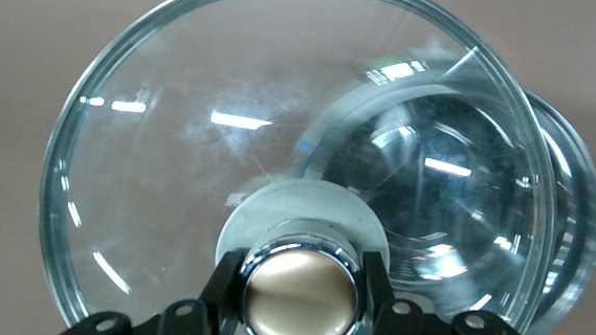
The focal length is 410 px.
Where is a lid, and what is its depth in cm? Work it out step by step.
Location: (419, 105)
Opposite edges: (49, 144), (546, 151)
Size in the image = √((546 - 49)² + (151 - 144)²) = 497 px
Physical size ≈ 23.2 cm
Depth = focal length × physical size / size in the image = 410 × 23.2 / 497 = 19.1 cm
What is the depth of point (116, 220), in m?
0.204
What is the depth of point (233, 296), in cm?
13.9
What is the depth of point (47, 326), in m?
0.469
